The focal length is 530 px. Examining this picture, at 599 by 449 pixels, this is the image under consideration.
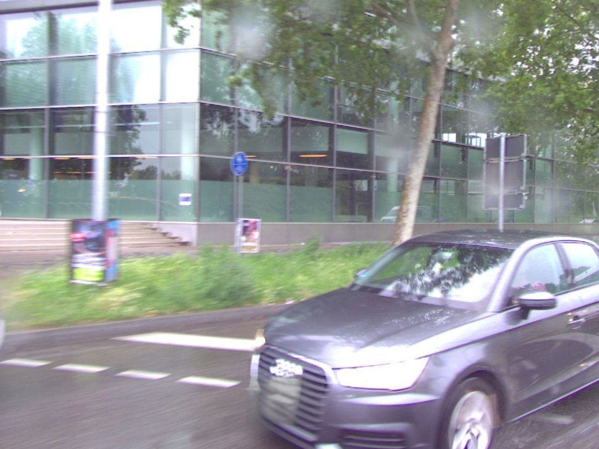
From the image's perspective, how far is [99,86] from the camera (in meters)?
7.66

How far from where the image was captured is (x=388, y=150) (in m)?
36.3

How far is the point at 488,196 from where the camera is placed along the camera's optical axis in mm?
17070

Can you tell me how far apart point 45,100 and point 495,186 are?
17.7 metres

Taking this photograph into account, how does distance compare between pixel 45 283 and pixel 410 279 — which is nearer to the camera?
pixel 410 279

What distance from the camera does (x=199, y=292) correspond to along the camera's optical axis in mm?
7835

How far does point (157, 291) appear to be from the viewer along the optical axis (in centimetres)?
828

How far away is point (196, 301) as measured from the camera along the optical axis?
308 inches

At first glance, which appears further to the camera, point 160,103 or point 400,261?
point 160,103

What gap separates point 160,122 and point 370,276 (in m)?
17.4

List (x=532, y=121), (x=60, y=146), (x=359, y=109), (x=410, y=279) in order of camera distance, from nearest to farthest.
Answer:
(x=410, y=279), (x=359, y=109), (x=532, y=121), (x=60, y=146)

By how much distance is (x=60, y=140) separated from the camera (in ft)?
138

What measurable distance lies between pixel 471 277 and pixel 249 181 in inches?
2672

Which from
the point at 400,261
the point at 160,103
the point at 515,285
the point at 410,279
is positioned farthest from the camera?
the point at 160,103

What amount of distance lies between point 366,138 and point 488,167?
1671cm

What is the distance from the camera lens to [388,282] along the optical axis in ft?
14.8

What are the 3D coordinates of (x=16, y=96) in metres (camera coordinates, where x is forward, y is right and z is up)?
(39.33, -20.84, 9.07)

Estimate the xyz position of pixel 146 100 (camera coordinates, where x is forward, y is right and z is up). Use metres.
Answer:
(20.43, -5.88, 4.59)

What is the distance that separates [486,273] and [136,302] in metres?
4.80

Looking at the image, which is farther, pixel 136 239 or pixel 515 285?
pixel 136 239

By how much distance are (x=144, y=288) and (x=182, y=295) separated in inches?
29.0

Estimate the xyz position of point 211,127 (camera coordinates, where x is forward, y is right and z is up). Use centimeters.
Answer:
(2741, -453, 486)

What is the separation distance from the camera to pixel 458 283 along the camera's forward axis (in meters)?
5.11
